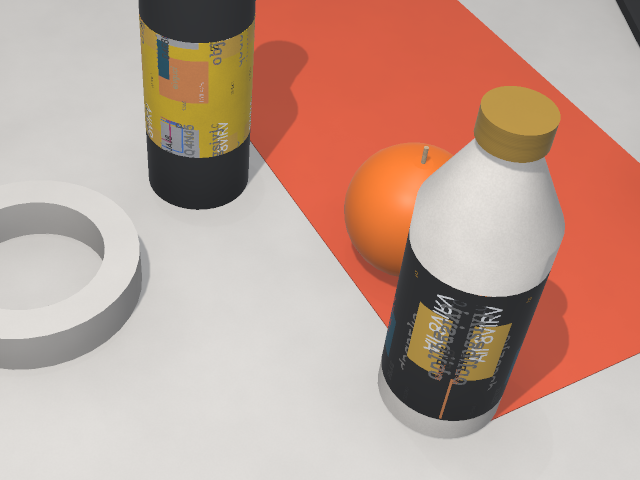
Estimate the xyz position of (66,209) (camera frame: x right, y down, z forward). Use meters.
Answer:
(-0.138, -0.017, 0.510)

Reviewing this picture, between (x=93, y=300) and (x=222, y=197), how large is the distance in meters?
0.115

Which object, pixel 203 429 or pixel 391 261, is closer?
pixel 203 429

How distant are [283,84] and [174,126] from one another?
0.494 feet

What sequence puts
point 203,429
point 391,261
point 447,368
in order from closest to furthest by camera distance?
point 447,368
point 203,429
point 391,261

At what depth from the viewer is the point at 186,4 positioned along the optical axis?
0.452 m

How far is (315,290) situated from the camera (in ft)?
1.684

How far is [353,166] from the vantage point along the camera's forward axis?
0.587 m

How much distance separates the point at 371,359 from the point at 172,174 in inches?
6.15

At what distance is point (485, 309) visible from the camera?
38.4cm

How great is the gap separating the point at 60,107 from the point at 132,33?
9.6 centimetres

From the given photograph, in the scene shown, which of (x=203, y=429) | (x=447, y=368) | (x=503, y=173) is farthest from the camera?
(x=203, y=429)

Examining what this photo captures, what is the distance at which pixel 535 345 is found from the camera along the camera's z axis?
0.498 metres

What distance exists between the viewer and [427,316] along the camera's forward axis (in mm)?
400

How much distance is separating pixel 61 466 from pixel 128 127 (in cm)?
24.4

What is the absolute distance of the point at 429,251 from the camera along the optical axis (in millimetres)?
379

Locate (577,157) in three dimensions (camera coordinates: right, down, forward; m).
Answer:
(0.168, -0.054, 0.612)

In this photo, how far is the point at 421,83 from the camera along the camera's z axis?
25.79 inches

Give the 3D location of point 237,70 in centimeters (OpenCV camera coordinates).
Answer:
(-4.3, -8.9, 49.1)

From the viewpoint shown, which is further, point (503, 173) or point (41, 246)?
point (41, 246)

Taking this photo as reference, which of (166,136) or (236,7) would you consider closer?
(236,7)

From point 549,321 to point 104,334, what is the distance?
0.236 meters

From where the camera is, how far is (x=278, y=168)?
58.0cm
